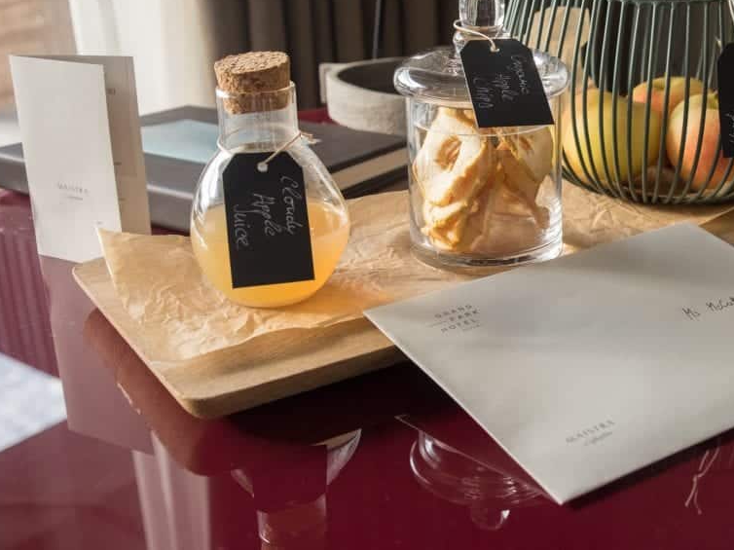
1. What is the direct line distance between the green wire fruit basket @ (x=671, y=69) and the crumpled parchment paper @ (x=354, y=283), in millimetres? No need to be exact. Just the number.
275
2. How far away does the crumpled parchment paper @ (x=354, y=283) sit from the point where this was shot, in millimetres? No need to be exact. Just the number.
937
3. Compute the depth of the green wire fruit basket @ (x=671, y=69) in camera coordinates. (in millimetres) No need to be exact. Just the number.
1024
